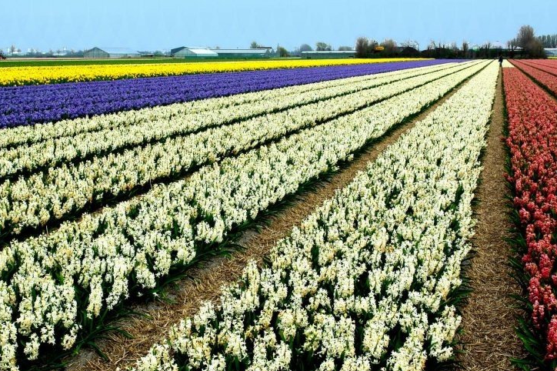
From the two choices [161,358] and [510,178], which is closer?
[161,358]

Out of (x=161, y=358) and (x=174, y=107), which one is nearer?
(x=161, y=358)

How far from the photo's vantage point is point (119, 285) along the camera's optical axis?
17.0 ft

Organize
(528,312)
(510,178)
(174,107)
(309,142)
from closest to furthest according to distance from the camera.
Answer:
(528,312)
(510,178)
(309,142)
(174,107)

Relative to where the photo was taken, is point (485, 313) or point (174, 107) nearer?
point (485, 313)

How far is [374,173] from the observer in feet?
34.4

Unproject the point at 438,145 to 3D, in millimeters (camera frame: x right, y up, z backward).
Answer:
(4961, 1224, -13310)

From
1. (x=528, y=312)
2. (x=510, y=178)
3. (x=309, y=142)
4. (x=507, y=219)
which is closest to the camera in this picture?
(x=528, y=312)

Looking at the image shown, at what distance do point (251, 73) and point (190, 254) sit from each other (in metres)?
43.9

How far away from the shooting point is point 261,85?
33047mm

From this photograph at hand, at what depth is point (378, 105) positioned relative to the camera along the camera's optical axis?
2343cm

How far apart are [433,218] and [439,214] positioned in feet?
0.56

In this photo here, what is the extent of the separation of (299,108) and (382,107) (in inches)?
186

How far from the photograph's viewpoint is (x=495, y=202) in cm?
983

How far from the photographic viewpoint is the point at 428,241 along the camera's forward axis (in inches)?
256

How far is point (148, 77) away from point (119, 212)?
3817cm

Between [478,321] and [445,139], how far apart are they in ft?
32.3

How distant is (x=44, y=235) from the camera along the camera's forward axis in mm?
6532

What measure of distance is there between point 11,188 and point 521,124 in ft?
57.3

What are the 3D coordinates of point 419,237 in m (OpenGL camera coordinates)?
(2.25, -0.83, -6.83)

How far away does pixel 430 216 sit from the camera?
7564 mm

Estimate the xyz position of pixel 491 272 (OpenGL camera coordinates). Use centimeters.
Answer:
(328, -134, -661)

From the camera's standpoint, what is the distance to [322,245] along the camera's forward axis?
252 inches
